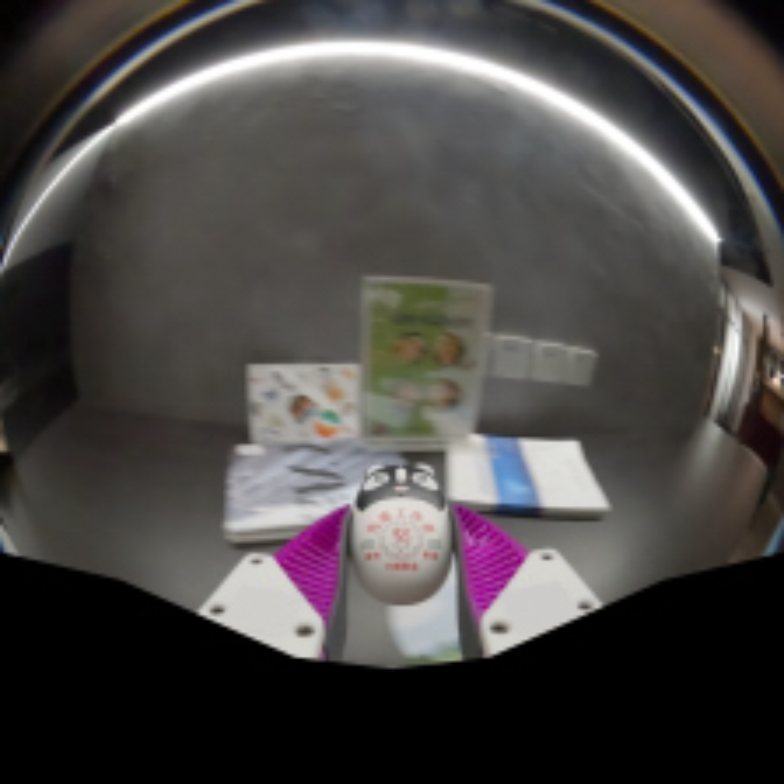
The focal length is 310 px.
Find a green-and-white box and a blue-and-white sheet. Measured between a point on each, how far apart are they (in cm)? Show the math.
Green-and-white box: pixel (414, 355), depth ~ 52.3 cm
Blue-and-white sheet: pixel (526, 470), depth ~ 51.1 cm
Gap in the image plane ~ 29.4 cm
Depth gap = 52.3 - 51.1 = 1.2 cm
Distance = sqrt(gap in the image plane**2 + depth gap**2) = sqrt(29.4**2 + 1.2**2) = 29.4 cm
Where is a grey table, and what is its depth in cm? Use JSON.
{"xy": [141, 474], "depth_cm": 38.8}
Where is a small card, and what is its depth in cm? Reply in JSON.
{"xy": [299, 397], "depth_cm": 56.4}
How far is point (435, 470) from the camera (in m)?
0.536
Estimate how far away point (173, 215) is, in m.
0.443
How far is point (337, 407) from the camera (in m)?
0.588
